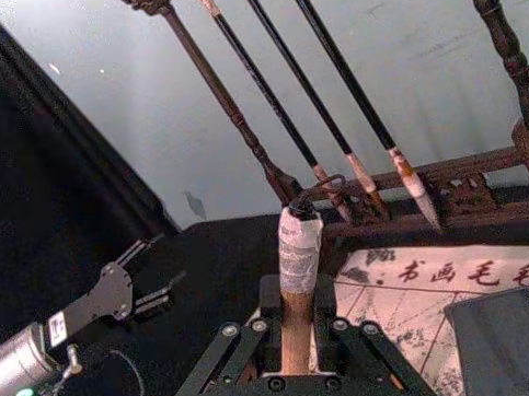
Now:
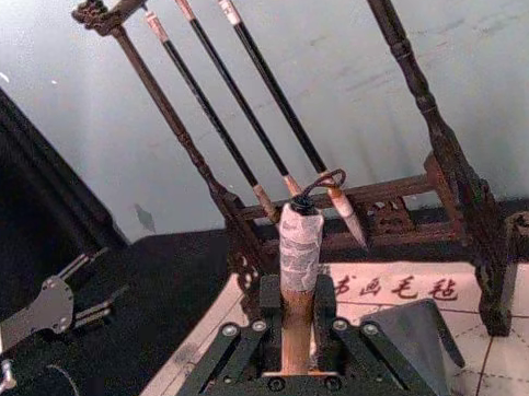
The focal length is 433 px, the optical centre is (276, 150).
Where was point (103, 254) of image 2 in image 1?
[157, 241]
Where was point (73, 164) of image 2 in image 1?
[124, 153]
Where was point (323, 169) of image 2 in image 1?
[392, 145]
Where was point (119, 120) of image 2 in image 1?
[168, 107]
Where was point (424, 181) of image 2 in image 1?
[511, 154]
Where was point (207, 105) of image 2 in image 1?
[262, 82]
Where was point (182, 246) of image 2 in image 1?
[234, 232]
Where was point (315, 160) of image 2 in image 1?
[383, 136]
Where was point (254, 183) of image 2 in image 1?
[314, 163]
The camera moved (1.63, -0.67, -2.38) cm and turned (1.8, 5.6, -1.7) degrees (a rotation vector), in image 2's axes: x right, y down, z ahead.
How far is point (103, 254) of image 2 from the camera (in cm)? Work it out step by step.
Match in image 1: (157, 241)
Lens distortion: small
With the camera's turn undone = (157, 241) rotated by (-1.8, -5.6, 1.7) degrees = (106, 254)
Disparity in x = 106 - 103 = 3 px, too small to triangulate
Depth by eye ≈ 49.6 cm
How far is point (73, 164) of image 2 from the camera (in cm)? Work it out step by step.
Match in image 1: (124, 153)
Lens distortion: small
With the camera's turn undone = (124, 153) rotated by (-1.8, -5.6, 1.7) degrees = (74, 162)
Disparity in y = 162 - 164 = -2 px, too small to triangulate
Depth by eye ≈ 95.6 cm
